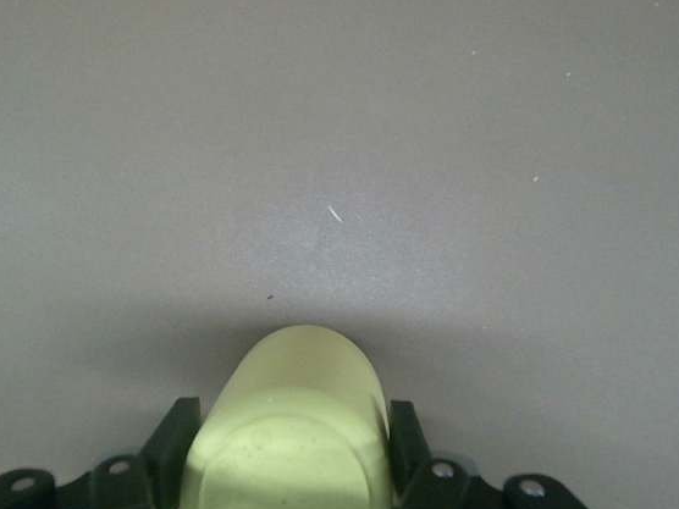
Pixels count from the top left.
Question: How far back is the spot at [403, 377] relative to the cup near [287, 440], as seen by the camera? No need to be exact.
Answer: ~8 cm

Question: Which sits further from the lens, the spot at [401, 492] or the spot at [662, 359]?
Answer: The spot at [662, 359]

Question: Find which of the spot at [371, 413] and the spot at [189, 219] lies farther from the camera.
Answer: The spot at [189, 219]

